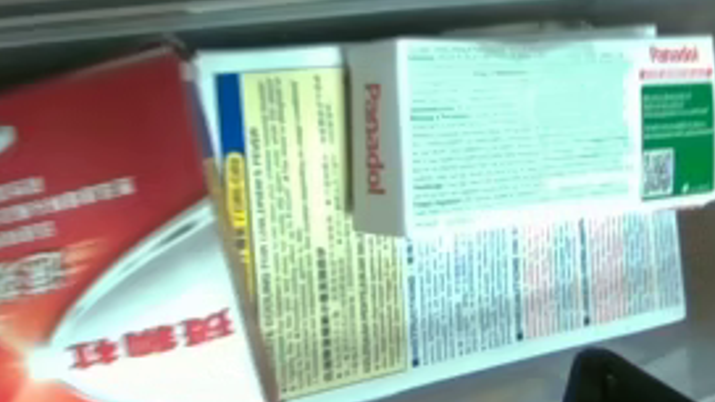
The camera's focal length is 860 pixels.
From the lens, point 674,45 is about 266mm away.
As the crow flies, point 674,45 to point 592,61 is 33mm.
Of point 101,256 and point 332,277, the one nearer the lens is point 101,256.
